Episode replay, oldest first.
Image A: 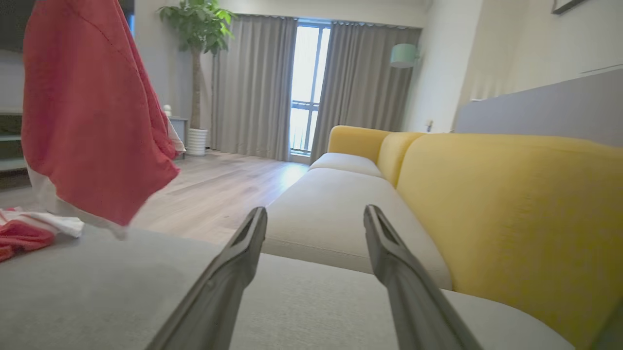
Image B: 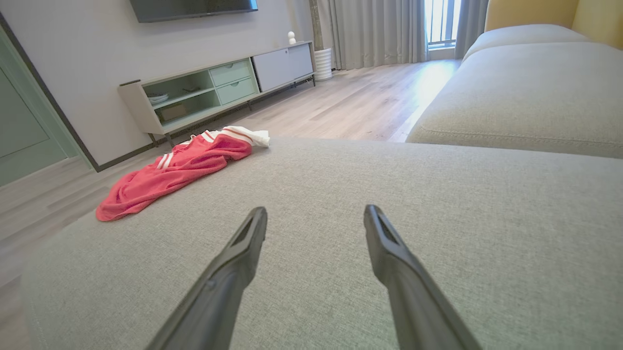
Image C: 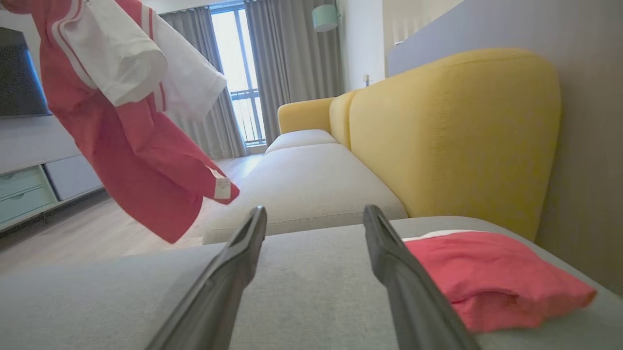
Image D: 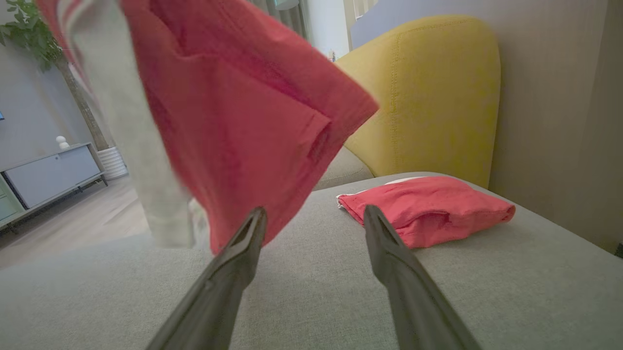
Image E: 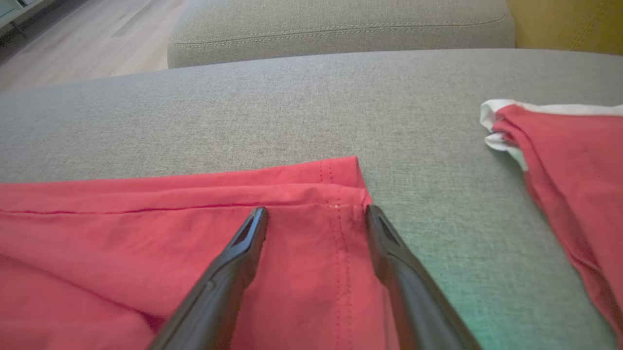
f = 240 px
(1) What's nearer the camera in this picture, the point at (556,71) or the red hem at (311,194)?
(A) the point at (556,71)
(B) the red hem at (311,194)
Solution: (B) the red hem at (311,194)
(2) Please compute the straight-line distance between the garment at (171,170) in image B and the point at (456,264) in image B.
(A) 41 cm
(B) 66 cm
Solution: (A) 41 cm
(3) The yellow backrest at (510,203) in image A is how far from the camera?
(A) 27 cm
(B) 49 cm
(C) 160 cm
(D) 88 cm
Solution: (B) 49 cm
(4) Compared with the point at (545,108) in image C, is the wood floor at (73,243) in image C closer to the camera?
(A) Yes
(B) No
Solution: (B) No
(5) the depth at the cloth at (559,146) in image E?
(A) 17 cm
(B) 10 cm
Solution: (B) 10 cm
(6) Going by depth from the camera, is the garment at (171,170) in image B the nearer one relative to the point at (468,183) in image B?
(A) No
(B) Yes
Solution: (A) No
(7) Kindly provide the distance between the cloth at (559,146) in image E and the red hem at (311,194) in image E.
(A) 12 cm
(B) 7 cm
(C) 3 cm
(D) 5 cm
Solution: (A) 12 cm
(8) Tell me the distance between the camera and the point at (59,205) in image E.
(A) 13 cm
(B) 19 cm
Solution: (A) 13 cm
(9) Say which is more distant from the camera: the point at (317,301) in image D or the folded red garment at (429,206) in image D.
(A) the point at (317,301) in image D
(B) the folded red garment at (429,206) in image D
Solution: (B) the folded red garment at (429,206) in image D
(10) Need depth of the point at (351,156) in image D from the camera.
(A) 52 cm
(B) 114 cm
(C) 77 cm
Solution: (C) 77 cm
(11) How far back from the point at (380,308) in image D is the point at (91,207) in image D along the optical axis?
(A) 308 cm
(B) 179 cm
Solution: (B) 179 cm
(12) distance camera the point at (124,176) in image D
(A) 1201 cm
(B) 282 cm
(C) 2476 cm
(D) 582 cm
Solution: (B) 282 cm
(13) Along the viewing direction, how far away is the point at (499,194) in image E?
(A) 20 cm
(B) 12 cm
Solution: (B) 12 cm
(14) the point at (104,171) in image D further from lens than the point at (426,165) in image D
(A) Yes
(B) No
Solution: (A) Yes
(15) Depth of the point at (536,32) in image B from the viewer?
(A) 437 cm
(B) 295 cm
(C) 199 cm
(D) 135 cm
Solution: (D) 135 cm
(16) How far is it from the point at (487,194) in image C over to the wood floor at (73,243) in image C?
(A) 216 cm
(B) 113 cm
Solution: (A) 216 cm
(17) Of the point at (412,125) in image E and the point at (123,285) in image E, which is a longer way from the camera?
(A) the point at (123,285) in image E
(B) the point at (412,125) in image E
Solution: (B) the point at (412,125) in image E
